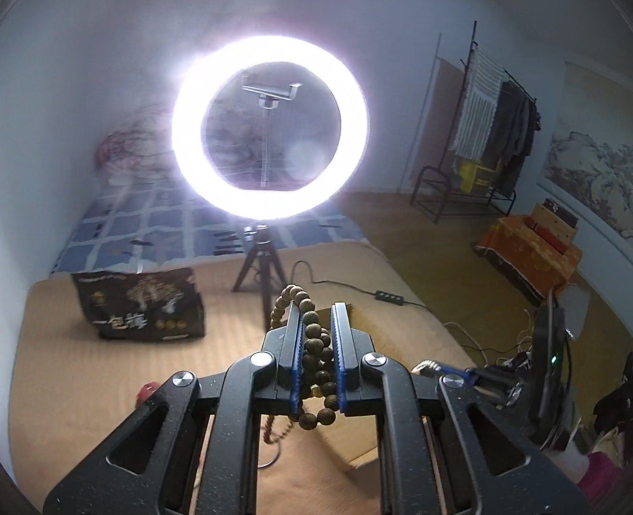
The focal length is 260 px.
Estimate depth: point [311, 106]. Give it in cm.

About 29.7 cm from the camera.

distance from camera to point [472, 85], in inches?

Depth: 51.3 in.

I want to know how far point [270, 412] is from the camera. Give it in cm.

Its depth is about 6.8 cm.

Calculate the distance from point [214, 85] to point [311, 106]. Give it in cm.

Somewhere around 13.1 cm.

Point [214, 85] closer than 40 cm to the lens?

yes

